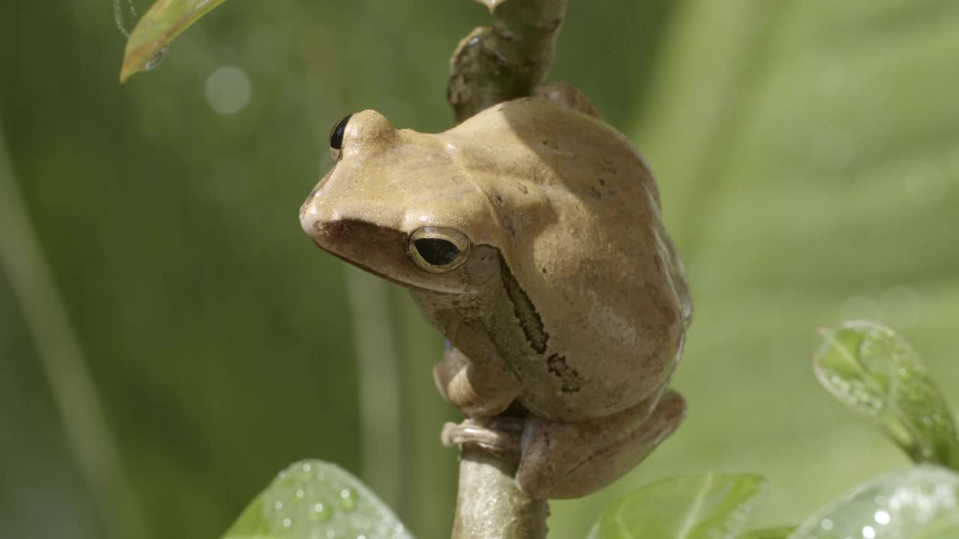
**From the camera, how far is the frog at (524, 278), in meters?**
Depth: 0.149 m.

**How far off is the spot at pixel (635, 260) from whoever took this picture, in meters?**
Approximately 0.154 m.

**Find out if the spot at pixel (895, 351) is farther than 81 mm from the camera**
Yep

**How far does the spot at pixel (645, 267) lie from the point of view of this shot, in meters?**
It's roughly 0.154 m from the lens.

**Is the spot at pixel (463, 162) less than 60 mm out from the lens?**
Nope

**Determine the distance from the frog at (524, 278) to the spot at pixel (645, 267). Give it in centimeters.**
It comes to 1.4 cm.

